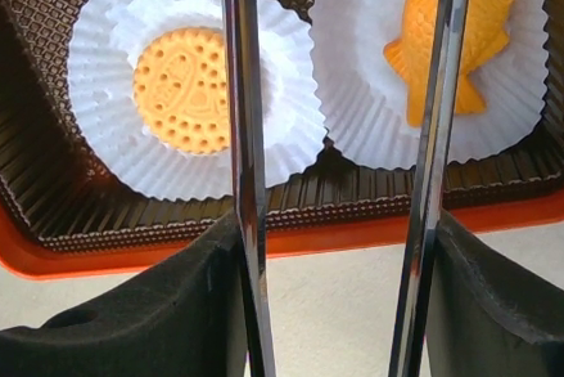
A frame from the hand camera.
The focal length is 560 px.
Q: I need the round orange cookie at pixel (186, 90) at the fish-shaped orange cookie at pixel (483, 23). Do I move it left or right in the picture?
A: right
Q: Does the fish-shaped orange cookie at pixel (483, 23) need to move down or up in the image so that it reaches the round orange cookie at pixel (186, 90)?
A: down
